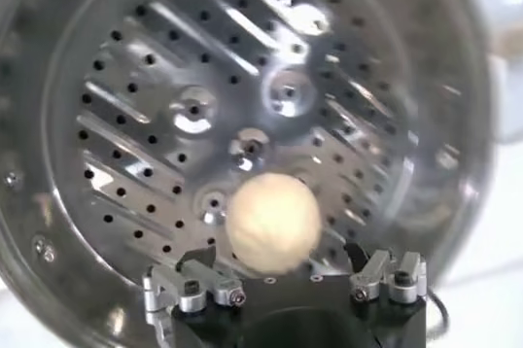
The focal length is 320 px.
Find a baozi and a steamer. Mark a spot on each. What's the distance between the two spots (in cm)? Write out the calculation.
Baozi: pixel (272, 225), depth ~ 21.7 cm
Steamer: pixel (10, 137), depth ~ 17.2 cm
Gap in the image plane ~ 15.2 cm
Depth gap = 21.7 - 17.2 = 4.5 cm
Distance = sqrt(gap in the image plane**2 + depth gap**2) = sqrt(15.2**2 + 4.5**2) = 15.9 cm
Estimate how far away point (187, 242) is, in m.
0.25
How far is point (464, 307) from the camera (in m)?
0.48
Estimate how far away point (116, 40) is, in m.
0.21
